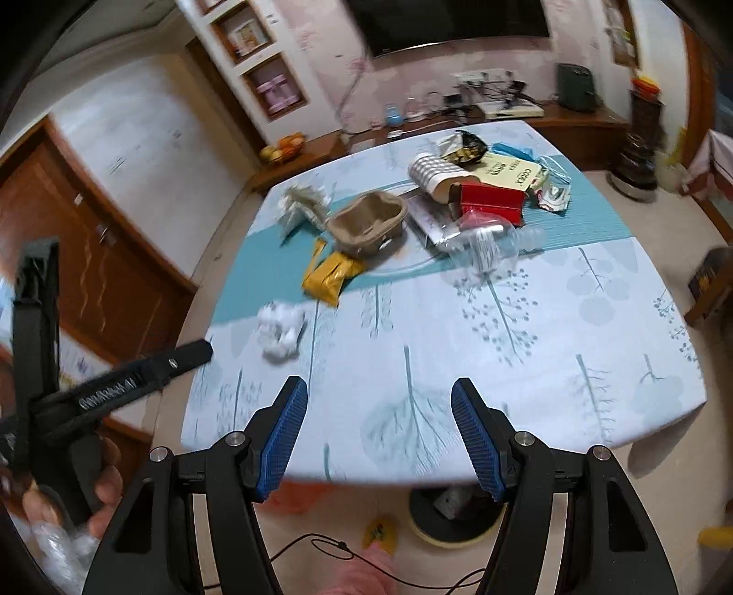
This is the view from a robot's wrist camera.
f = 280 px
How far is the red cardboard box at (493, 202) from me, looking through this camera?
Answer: I'd estimate 29.9cm.
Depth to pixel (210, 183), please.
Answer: Pixel (210, 183) sits about 218.1cm away.
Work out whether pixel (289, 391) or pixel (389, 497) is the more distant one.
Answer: Pixel (389, 497) is further away.
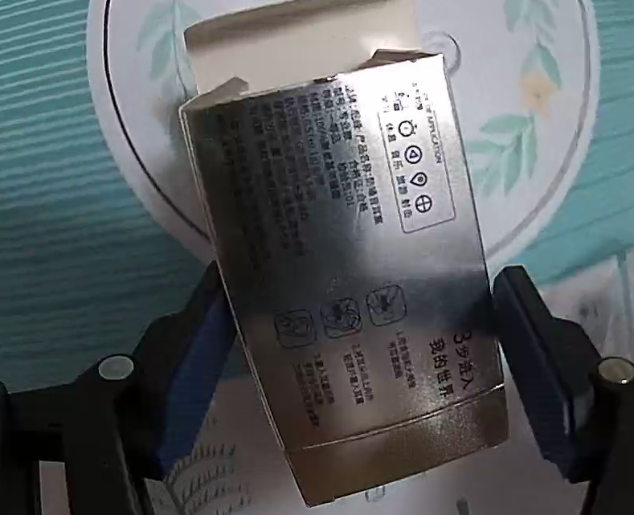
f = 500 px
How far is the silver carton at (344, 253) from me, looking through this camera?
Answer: I'd estimate 10.7cm.
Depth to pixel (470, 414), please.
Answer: Pixel (470, 414) sits about 11.8cm away.
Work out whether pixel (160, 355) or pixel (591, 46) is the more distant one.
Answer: Pixel (591, 46) is further away.
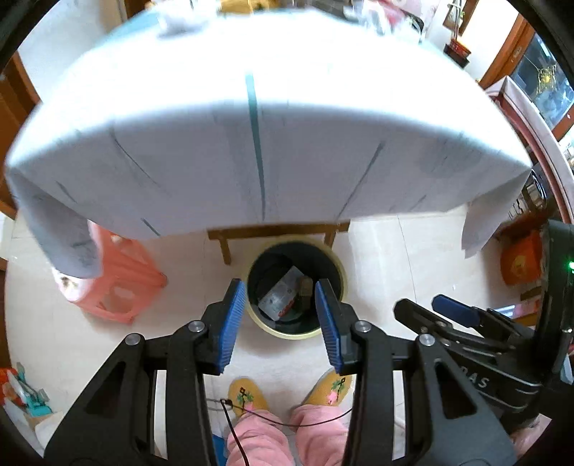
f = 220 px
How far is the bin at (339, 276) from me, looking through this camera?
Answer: I'd estimate 52.3cm.
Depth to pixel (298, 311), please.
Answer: Pixel (298, 311) sits about 63.6cm away.
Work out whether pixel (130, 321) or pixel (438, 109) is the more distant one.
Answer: Pixel (130, 321) is further away.
